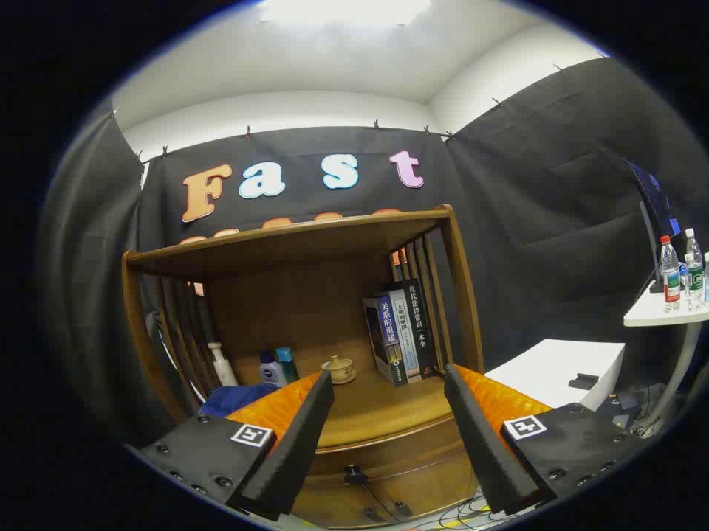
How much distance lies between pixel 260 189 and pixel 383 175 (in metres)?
0.694

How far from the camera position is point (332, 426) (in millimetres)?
365

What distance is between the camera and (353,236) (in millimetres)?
446

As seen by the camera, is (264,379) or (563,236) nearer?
(264,379)

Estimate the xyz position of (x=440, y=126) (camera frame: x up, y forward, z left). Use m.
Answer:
(1.524, 1.815, -0.749)

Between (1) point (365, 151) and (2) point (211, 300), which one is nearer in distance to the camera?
(2) point (211, 300)

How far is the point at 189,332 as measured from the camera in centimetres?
45.5

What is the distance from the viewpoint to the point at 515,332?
110.9 centimetres

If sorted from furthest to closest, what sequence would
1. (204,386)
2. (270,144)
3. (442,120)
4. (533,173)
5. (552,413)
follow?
(442,120), (270,144), (533,173), (204,386), (552,413)

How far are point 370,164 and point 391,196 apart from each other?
262 millimetres

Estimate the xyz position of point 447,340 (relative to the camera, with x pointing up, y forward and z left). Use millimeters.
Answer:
(-182, 462, -193)

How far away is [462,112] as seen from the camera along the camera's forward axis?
61.09 inches

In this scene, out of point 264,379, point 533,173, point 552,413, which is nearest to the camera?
point 552,413

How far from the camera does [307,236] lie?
391 millimetres

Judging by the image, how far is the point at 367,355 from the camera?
69.7cm

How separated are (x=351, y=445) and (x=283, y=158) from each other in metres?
1.445

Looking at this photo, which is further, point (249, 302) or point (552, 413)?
point (249, 302)

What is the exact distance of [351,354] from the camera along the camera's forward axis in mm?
688

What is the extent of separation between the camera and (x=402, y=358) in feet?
1.689

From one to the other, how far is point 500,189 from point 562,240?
0.549m

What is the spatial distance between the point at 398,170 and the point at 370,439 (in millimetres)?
1463

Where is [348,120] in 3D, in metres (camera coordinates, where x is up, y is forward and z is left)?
(1.337, 1.616, 0.096)

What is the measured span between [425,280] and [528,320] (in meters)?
0.994
